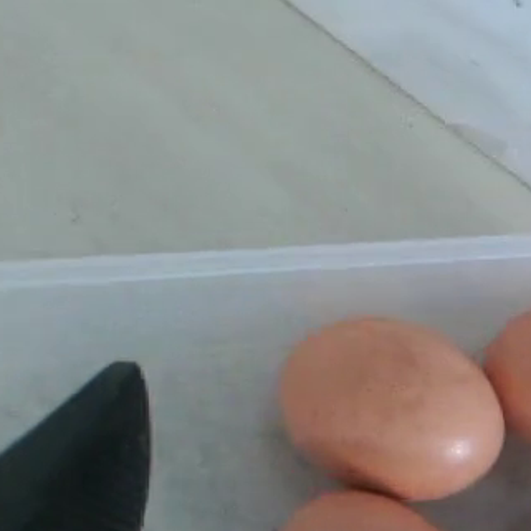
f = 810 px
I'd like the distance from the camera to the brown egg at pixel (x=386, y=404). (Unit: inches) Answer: It's about 7.5 inches away.
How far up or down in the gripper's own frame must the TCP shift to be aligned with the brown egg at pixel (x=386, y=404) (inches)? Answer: You'd move 1.5 inches down.
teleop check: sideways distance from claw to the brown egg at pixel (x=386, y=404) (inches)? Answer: From here, 0.2 inches right.
